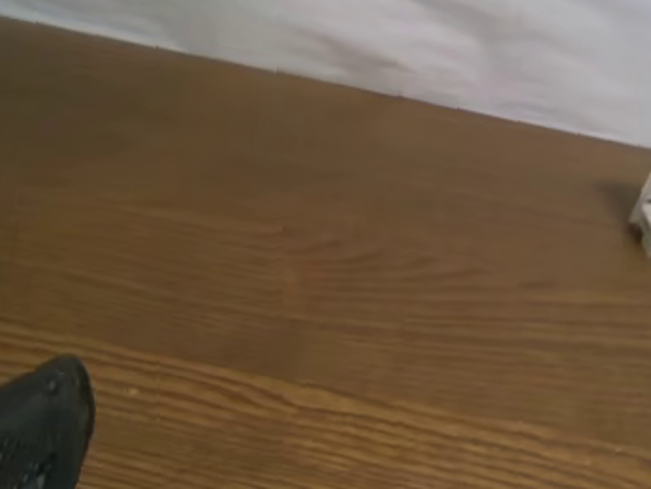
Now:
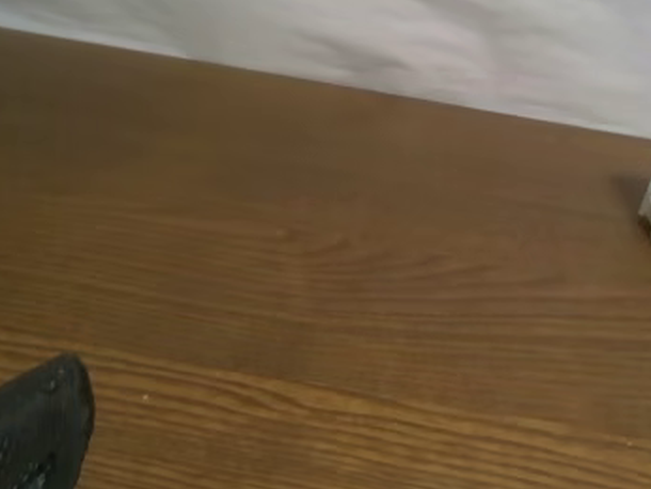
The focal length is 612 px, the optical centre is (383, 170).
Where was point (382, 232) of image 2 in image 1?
[375, 232]
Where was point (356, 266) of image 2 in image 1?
[348, 265]
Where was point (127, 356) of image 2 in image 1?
[114, 349]
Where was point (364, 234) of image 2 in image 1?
[356, 233]
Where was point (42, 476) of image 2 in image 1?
on the gripper
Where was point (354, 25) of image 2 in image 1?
[352, 24]
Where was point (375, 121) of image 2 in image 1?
[370, 121]
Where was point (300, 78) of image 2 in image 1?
[296, 75]
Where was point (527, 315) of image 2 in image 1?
[517, 318]
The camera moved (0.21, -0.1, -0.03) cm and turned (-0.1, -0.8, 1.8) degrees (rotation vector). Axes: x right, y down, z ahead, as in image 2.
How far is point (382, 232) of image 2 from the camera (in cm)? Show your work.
In image 1: (375, 232)
Lens distortion: small
Without the rotation = (375, 232) rotated by (0.1, 0.8, -1.8) degrees = (385, 231)
Shift in x = 385 − 382 = 3 px, too small to triangulate
Depth by eye ≈ 43.1 cm
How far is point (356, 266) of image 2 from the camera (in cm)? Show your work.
In image 1: (348, 265)
Lens distortion: small
Without the rotation = (348, 265) rotated by (0.1, 0.8, -1.8) degrees = (360, 265)
Shift in x = 360 − 356 = 4 px, too small to triangulate
Depth by eye ≈ 39.5 cm
